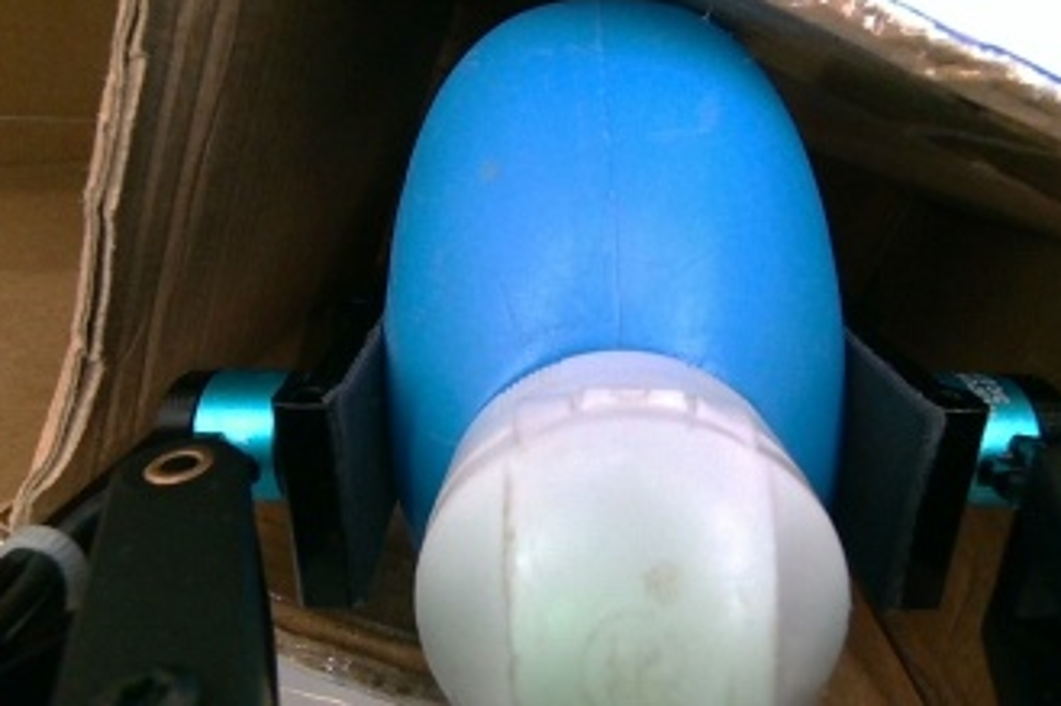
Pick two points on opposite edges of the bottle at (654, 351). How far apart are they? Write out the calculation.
True size: about 5.4 cm
Opposite edges: (389, 358), (840, 347)
Size in pixels = sqrt((840 - 389)^2 + (358 - 347)^2) = 451 px
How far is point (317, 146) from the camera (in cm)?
13.9
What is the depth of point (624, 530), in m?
0.055
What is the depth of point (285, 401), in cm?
7.4
